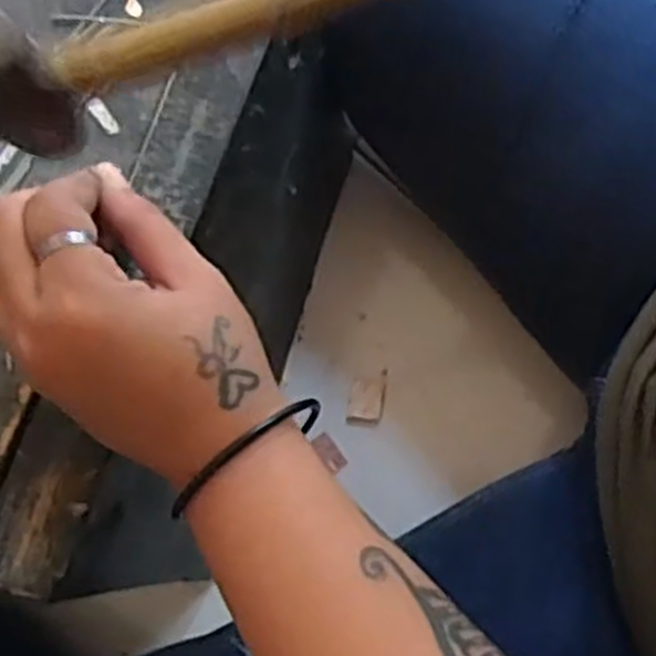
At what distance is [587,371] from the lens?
0.452 m

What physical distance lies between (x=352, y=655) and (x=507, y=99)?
0.269 m

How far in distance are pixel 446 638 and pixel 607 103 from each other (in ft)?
0.813

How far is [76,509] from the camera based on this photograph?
32.8 centimetres

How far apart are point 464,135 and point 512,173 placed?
0.102 feet

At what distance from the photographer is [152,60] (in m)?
0.250

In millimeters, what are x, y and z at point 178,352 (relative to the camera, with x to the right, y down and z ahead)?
(-46, 8, 285)

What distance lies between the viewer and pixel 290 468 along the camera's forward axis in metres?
0.293

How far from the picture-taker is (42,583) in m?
0.321

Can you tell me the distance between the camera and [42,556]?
1.060 feet

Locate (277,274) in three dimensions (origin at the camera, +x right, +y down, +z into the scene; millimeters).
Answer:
(-27, -30, 494)

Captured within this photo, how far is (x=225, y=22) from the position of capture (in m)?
0.252

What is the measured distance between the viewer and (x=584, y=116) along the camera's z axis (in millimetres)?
391

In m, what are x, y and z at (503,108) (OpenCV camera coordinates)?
(0.087, -0.107, 0.414)

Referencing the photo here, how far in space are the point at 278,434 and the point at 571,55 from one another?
22.2 centimetres

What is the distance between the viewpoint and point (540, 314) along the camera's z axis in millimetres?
458

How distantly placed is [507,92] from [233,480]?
0.765 feet
